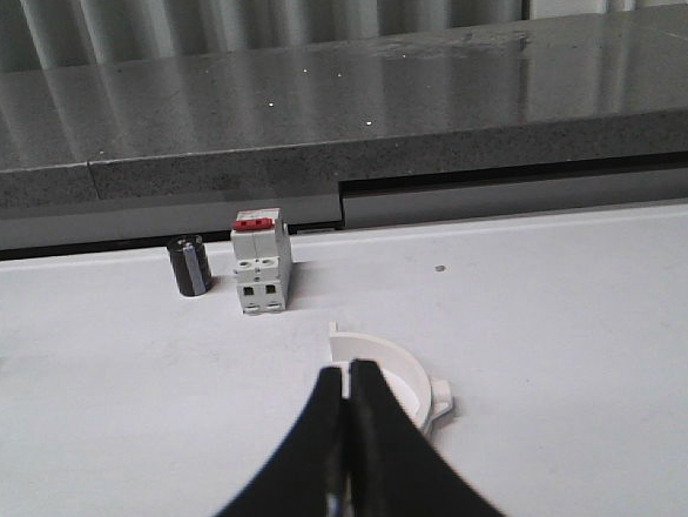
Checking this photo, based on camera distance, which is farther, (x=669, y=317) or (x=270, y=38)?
(x=270, y=38)

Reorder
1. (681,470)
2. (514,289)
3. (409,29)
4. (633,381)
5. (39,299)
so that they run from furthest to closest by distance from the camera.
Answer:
(409,29) > (39,299) > (514,289) > (633,381) > (681,470)

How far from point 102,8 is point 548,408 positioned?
41.38 inches

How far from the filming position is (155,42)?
108.5 cm

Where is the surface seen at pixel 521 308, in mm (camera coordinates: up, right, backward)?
(-37, 134, -436)

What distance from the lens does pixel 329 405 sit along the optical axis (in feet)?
0.31

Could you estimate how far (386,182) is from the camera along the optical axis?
1.877 ft

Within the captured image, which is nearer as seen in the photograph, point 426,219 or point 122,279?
point 122,279

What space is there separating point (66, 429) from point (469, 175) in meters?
0.40

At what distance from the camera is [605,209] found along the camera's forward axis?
0.56 metres

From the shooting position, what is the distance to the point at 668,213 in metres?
0.54

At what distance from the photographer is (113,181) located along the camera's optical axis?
0.54 m

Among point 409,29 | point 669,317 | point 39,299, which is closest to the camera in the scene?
point 669,317

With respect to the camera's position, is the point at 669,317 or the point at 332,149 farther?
the point at 332,149

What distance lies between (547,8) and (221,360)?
904 millimetres

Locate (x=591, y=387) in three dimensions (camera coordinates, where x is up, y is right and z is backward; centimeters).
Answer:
(-7.9, 15.1, -35.7)

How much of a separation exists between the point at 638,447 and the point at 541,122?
0.30 meters

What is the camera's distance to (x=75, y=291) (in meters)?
0.53

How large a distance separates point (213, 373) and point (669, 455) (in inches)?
11.13

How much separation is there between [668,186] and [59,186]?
0.58 m

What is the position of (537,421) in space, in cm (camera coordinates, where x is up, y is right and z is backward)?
(-9.4, 11.2, -33.7)

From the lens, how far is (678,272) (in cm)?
45.6

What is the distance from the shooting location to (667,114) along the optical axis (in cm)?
50.3
